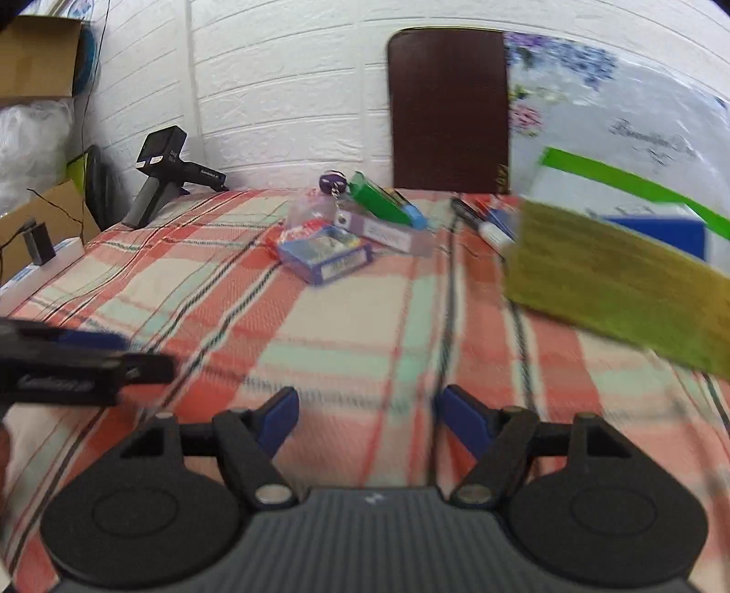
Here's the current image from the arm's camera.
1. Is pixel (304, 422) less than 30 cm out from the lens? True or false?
true
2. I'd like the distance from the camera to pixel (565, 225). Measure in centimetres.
15.9 cm
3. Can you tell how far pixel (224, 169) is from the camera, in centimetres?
55.8 cm
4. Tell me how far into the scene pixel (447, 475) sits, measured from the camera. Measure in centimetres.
12.5 cm
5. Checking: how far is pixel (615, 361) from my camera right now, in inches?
6.6 in
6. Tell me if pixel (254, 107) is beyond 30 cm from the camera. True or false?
true
